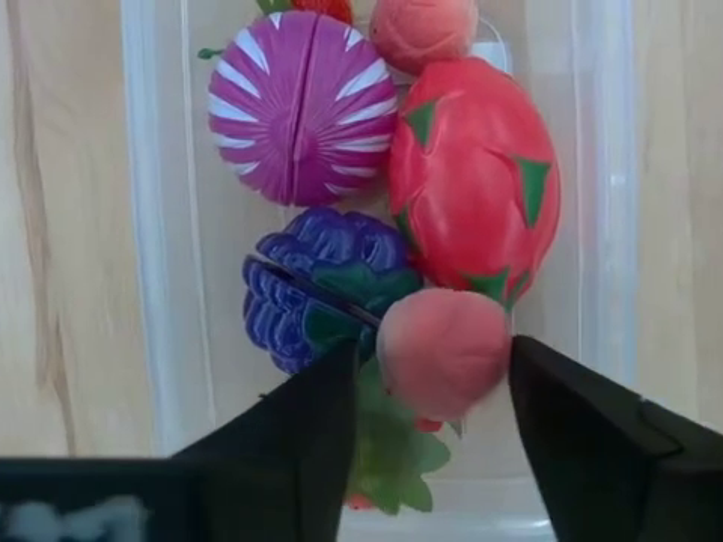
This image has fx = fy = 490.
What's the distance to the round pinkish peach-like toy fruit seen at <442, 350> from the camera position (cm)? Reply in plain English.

The range from the camera to the round pinkish peach-like toy fruit seen at <442, 350> is 9.3 cm.

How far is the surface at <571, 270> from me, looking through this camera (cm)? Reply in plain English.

The range from the camera to the surface at <571, 270> is 15.8 cm.

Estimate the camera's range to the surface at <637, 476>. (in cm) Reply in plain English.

The z-distance from the camera to the surface at <637, 476> is 5.7 cm.

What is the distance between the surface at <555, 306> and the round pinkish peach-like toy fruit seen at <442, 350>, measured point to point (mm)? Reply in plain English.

The Euclidean distance from the surface at <555, 306> to the round pinkish peach-like toy fruit seen at <442, 350> measures 83 mm.

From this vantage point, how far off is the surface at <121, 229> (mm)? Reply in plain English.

From where the picture was taken, the surface at <121, 229> is about 189 mm away.

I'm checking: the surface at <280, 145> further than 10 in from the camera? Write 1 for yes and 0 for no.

0

